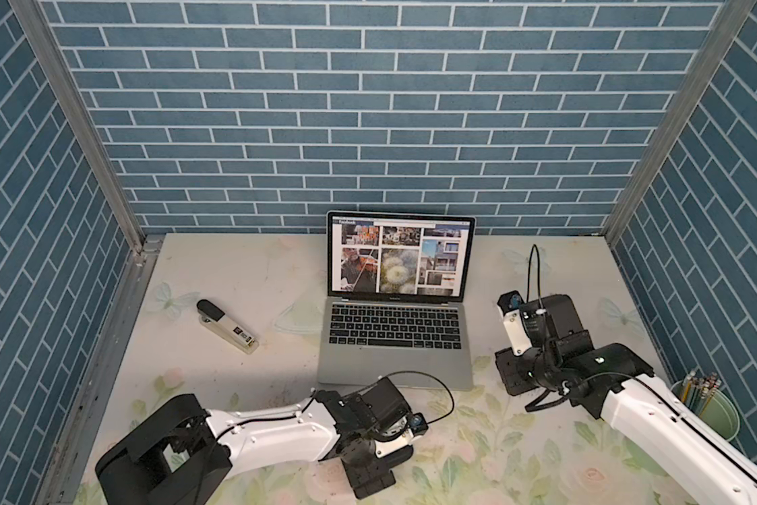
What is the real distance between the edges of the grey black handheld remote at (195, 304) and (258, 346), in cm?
15.9
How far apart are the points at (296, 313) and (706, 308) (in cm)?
81.2
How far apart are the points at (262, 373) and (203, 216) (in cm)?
45.5
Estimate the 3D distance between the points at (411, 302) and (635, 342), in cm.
48.4
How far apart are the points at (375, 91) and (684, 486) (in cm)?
79.8
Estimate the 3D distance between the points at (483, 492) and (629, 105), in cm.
80.4
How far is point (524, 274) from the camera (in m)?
1.194
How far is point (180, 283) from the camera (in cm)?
113.9
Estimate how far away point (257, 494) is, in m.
0.846
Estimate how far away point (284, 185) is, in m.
1.145
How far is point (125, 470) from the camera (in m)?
0.469
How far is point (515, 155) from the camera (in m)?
1.089
